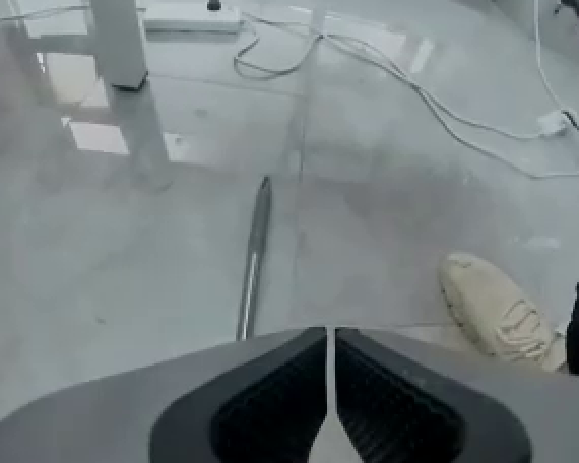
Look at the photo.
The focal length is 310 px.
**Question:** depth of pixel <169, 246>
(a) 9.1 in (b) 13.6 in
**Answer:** (b) 13.6 in

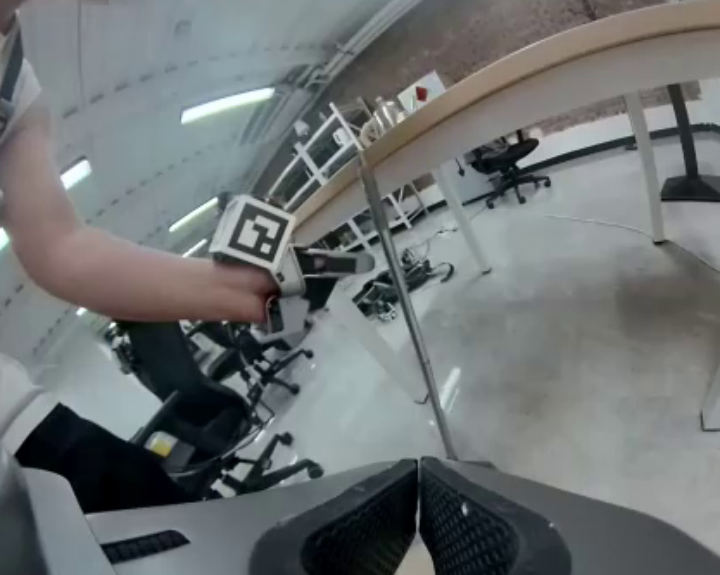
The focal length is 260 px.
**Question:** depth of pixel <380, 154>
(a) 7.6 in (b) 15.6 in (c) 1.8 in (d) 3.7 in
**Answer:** (b) 15.6 in

